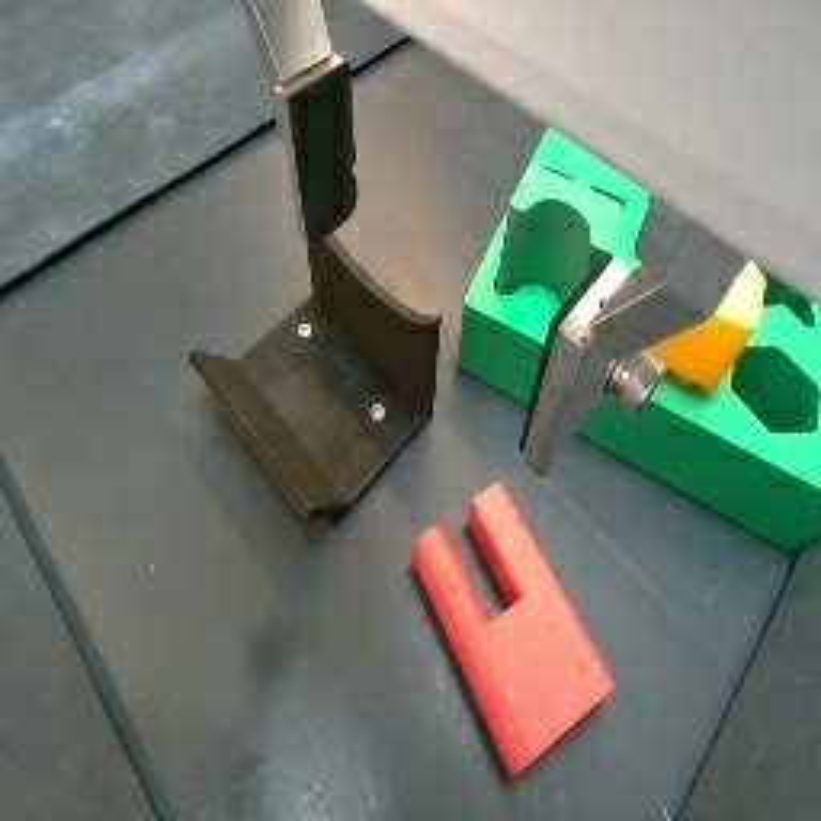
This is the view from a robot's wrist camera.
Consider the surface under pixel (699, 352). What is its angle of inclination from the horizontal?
88°
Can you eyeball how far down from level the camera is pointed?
55°
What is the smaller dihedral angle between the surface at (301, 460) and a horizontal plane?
49°
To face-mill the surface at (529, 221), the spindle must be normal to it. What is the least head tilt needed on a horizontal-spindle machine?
1°
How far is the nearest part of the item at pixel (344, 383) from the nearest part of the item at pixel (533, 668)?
4.4 centimetres
